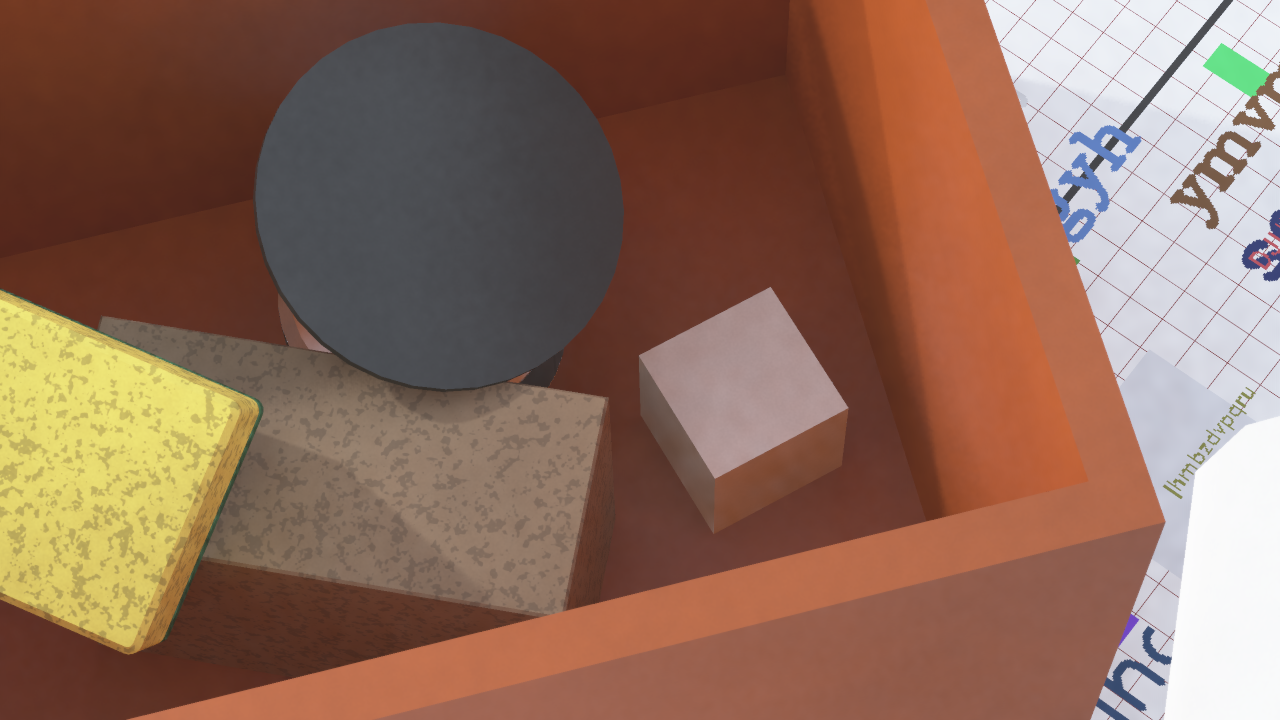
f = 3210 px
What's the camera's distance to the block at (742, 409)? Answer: 92.1 cm
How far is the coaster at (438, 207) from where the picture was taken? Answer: 87.2 cm
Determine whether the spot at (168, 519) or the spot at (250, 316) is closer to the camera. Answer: the spot at (168, 519)
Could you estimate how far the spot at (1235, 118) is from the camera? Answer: 101.1 cm
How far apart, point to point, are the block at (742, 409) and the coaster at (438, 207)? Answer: 11.2 cm
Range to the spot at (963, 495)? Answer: 88.4 cm
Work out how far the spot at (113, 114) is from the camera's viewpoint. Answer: 93.2 cm
